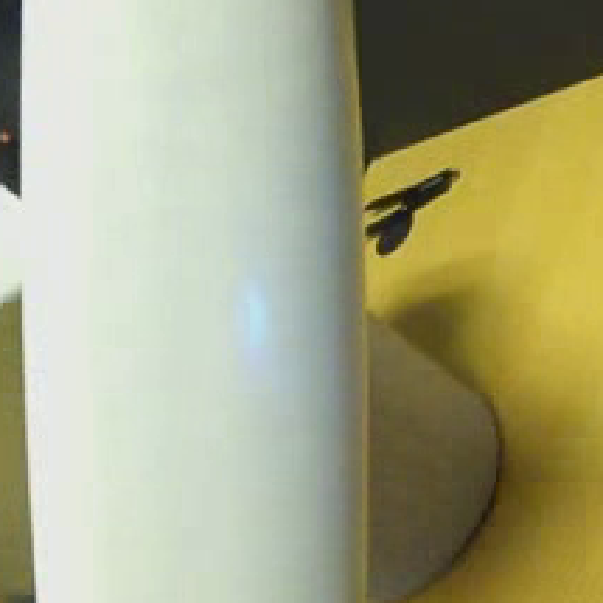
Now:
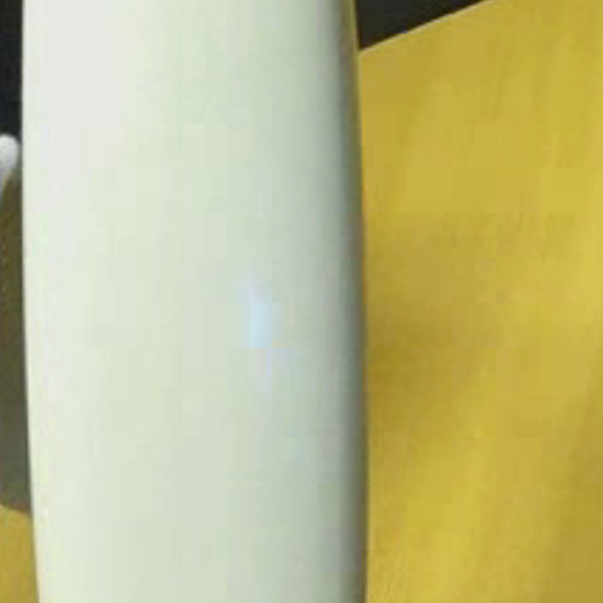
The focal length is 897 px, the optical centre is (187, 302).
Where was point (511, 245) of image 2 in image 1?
out of view
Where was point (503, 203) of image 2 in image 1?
out of view
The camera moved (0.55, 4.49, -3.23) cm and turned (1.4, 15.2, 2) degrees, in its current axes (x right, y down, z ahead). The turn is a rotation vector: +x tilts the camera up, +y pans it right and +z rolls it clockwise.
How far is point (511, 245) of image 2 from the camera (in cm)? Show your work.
Same point in image 1: out of view, so can't triangulate
Depth ~ 54.1 cm
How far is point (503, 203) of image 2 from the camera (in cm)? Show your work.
Same point in image 1: out of view, so can't triangulate
Depth ~ 56.4 cm
